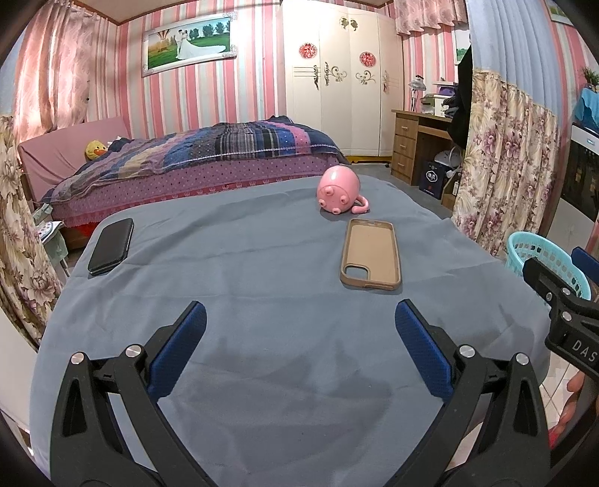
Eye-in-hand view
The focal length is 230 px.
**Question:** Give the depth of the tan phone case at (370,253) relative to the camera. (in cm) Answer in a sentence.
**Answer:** The tan phone case at (370,253) is at a depth of 30.8cm.

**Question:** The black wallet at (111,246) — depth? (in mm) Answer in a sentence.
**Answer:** The camera sees the black wallet at (111,246) at a depth of 309mm.

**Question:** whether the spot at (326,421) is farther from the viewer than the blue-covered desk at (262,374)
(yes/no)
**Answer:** No.

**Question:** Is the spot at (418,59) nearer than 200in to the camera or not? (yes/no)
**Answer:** Yes.

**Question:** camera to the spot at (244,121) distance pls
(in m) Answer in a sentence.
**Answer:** Seen from the camera, the spot at (244,121) lies at a depth of 2.787m.

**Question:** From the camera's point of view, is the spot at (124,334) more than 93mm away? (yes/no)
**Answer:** Yes.

